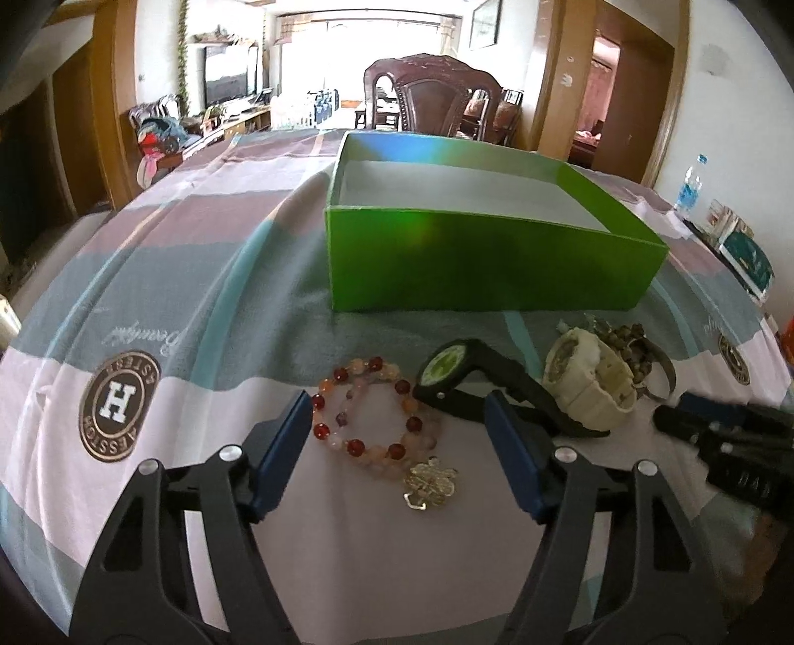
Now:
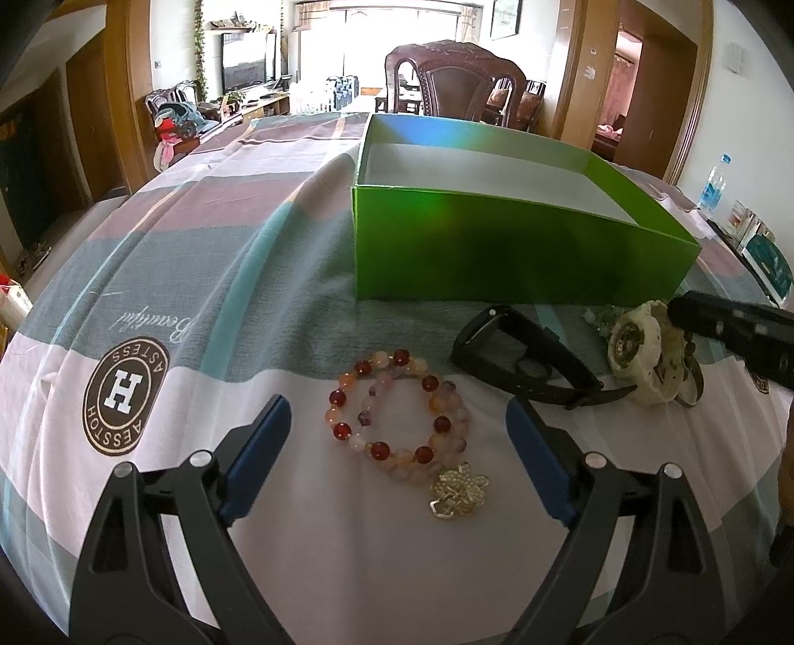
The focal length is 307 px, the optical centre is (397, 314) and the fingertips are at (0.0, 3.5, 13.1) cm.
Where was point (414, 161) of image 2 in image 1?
[389, 179]
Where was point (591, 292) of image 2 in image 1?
[562, 297]
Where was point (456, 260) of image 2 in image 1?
[426, 272]
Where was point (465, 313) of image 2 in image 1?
[439, 321]
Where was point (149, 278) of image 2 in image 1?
[138, 294]
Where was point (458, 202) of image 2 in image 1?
[430, 220]
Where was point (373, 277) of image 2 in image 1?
[348, 291]
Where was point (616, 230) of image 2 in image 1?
[586, 238]
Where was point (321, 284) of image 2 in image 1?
[300, 297]
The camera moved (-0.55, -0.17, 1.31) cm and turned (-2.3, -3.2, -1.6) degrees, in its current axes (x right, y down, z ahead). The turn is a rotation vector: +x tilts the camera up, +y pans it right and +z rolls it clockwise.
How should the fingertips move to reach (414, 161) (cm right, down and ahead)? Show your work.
Same point in image 1: (389, 179)
Lens distortion: small
Corrected for the turn = (389, 179) rotated by (2.3, 3.2, 1.6) degrees = (410, 164)
Disparity in x = 410 - 414 = -4 px, too small to triangulate
Depth by eye: about 30.4 cm
Right of the camera: about 1.9 cm
Down from the camera: about -16.6 cm
Offset = (right, down, depth) - fingertips = (1.9, -16.6, 30.4) - (0.0, 3.5, 13.1) = (1.9, -20.1, 17.3) cm
Between the fingers? no
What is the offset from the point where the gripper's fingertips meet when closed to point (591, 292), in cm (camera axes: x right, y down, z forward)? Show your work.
Same point in image 1: (562, 297)
Lens distortion: too large to triangulate
Depth by eye: about 18.5 cm
Right of the camera: about 13.7 cm
Down from the camera: about -1.6 cm
Offset = (right, down, depth) - fingertips = (13.7, -1.6, 18.5) - (0.0, 3.5, 13.1) = (13.7, -5.1, 5.4) cm
Between the fingers? no
